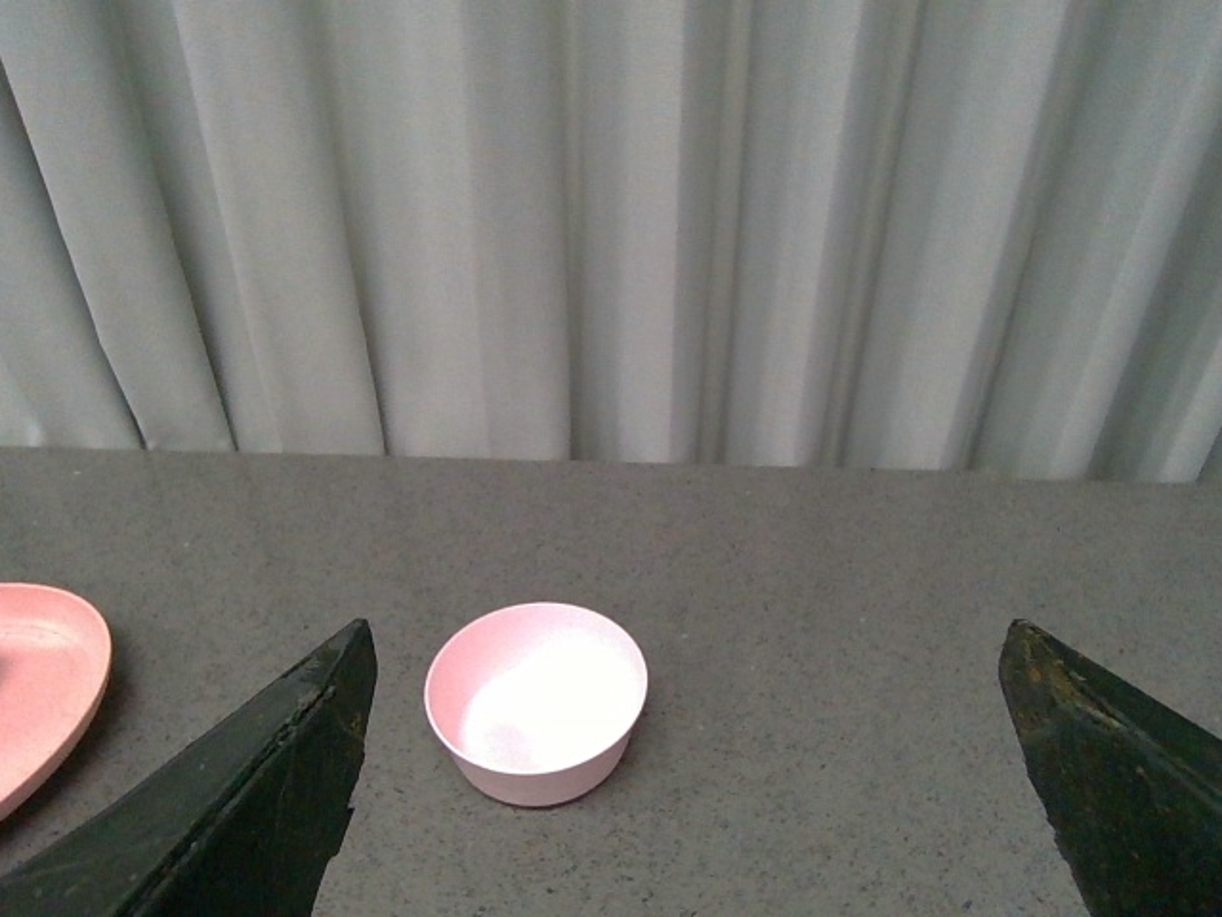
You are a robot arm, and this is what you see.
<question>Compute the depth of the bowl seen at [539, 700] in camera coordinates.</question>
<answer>The bowl seen at [539, 700] sits about 46.3 cm away.</answer>
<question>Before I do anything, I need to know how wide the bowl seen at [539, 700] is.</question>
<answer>Best guess: 12.3 cm.</answer>
